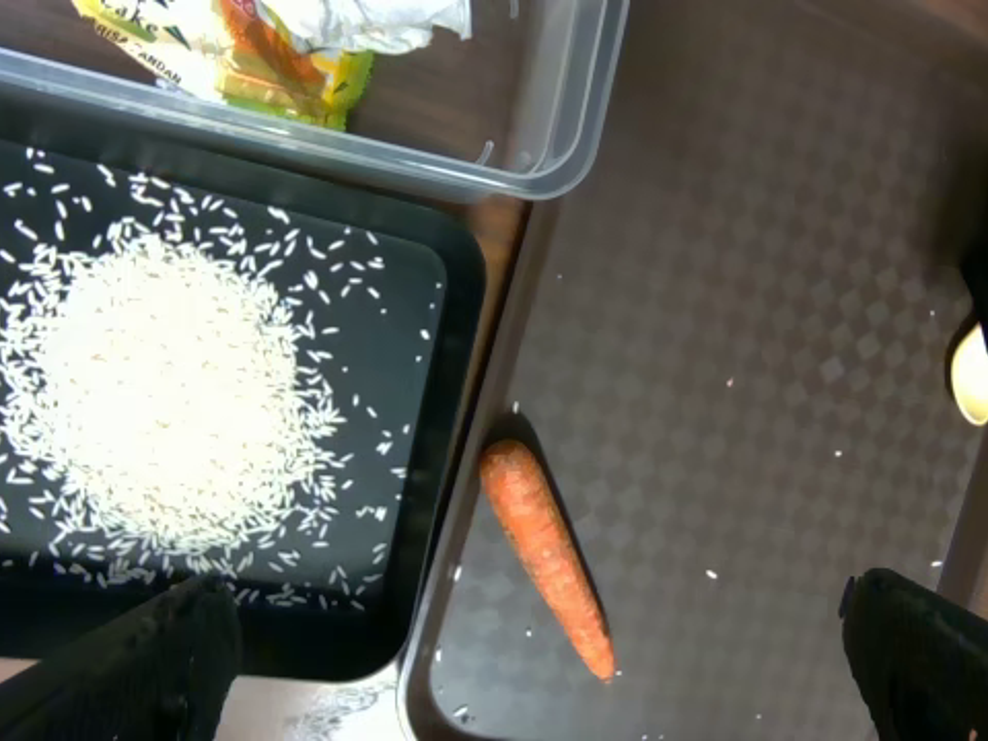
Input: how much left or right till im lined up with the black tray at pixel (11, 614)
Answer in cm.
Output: left 20.0
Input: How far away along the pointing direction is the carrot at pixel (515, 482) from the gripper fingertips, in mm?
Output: 165
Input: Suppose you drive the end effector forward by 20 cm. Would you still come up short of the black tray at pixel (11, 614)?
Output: Nope.
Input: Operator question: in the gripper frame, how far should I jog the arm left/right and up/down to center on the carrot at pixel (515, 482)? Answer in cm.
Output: left 0.8 and down 9.6
